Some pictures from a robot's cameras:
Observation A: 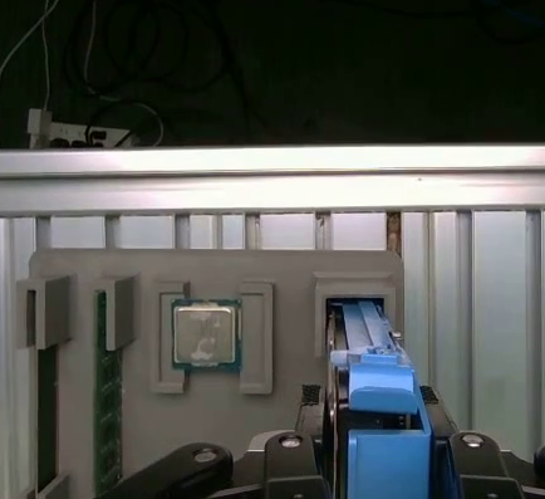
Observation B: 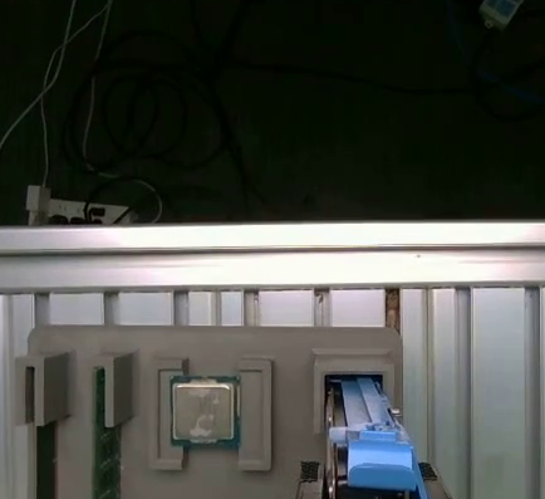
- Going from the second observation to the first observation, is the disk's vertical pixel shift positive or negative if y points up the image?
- Positive.
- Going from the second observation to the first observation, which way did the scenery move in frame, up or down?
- Up.
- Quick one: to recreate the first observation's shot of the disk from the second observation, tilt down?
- Yes.
